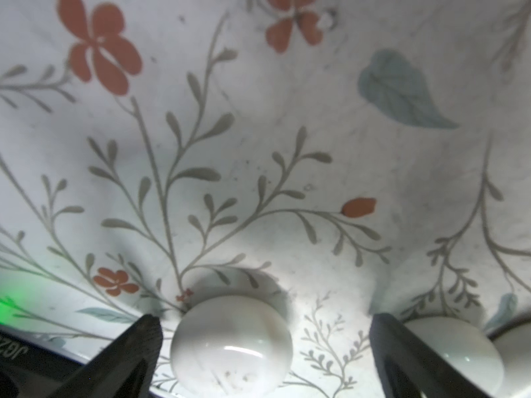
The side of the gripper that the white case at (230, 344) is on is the left.
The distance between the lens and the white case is 8 centimetres.
